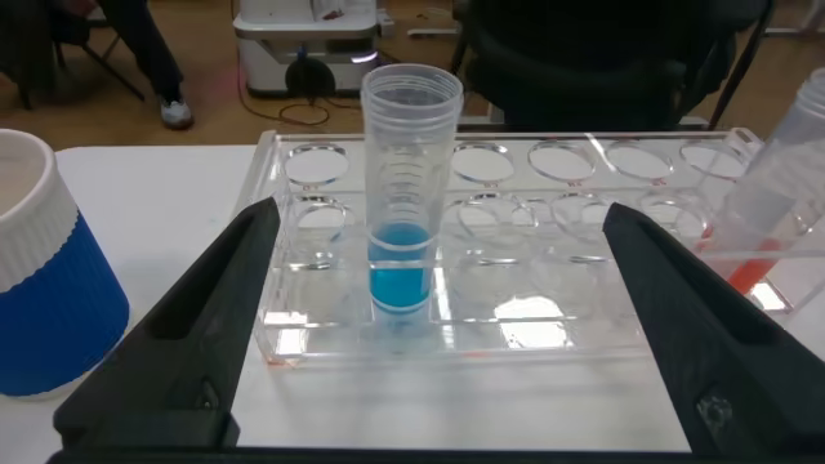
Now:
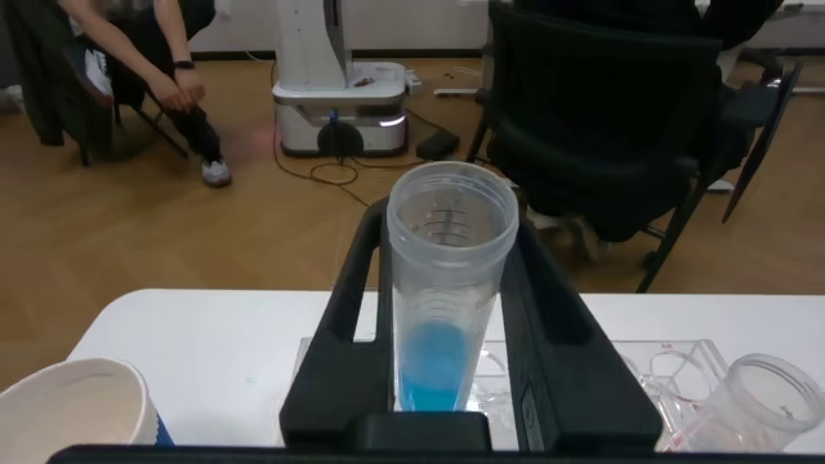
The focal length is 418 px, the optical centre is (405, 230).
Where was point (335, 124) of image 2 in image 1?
[304, 61]
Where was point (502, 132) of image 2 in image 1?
[482, 50]
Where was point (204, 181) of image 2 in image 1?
[163, 122]
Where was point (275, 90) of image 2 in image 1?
[236, 23]
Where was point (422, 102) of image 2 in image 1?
[395, 42]
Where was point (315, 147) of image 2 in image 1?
[283, 86]
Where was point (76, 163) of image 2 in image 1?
[17, 107]
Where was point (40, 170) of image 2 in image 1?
out of view
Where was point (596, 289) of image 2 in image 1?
hidden
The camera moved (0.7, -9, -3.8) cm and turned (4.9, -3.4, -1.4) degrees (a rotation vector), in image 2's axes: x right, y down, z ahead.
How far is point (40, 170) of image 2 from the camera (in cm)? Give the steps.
In image 1: out of view, so can't triangulate
Estimated depth ≈ 180.1 cm
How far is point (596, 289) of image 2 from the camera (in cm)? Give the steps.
In image 1: hidden, so can't triangulate
Estimated depth ≈ 126.8 cm
